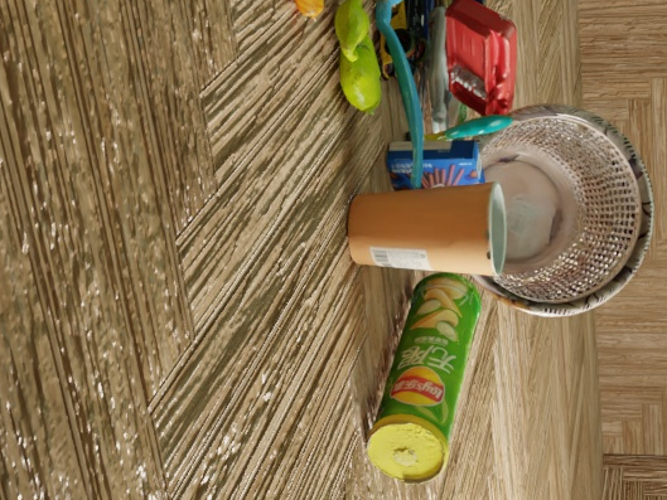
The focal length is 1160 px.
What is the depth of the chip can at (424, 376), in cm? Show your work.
Edges: (458, 275), (398, 479)
Physical span across the line of sight ~ 19.7 cm
Span in pixels = sqrt((458 - 398)**2 + (479 - 275)**2) = 213 px
Distance from the camera = focal length * physical span / span in pixels = 1160 * 19.7 / 213 = 107.3 cm
